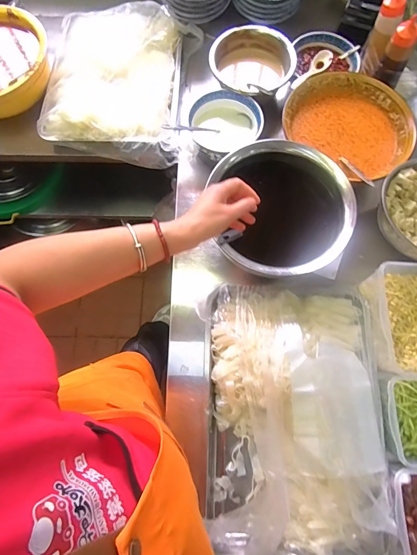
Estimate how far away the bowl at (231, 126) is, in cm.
79.0
